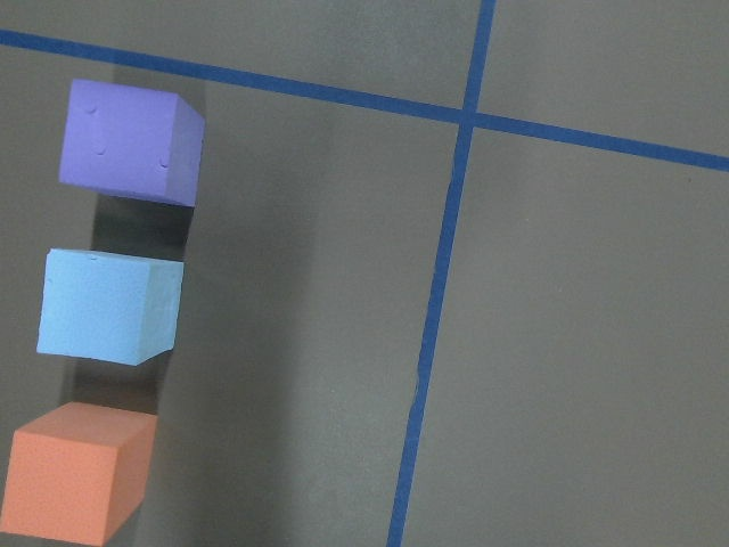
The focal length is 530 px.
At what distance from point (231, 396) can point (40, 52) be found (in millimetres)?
271

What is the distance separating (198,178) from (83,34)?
125mm

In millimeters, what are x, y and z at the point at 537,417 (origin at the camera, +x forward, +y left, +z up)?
(380, -125, -106)

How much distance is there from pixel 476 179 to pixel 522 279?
79 mm

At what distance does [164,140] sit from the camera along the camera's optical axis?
0.304 m

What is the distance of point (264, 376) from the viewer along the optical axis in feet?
1.219

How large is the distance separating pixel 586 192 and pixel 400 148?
0.137m

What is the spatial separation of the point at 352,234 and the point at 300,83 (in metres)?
0.111

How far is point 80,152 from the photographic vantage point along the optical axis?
303 mm

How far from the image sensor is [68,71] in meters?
0.360

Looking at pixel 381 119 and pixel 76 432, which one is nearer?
pixel 76 432

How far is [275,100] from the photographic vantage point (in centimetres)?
36.6

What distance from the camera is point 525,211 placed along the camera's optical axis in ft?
1.231

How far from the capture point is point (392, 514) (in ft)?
1.240

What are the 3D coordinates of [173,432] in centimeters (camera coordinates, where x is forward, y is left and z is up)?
(37.0, 13.5, -11.3)

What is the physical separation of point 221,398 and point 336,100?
0.224 meters

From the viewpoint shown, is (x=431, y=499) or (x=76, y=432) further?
(x=431, y=499)

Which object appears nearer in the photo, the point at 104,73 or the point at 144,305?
the point at 144,305

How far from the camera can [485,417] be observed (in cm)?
37.9

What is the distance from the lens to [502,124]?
1.223 feet

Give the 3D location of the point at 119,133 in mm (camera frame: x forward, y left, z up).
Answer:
(303, 142, 80)
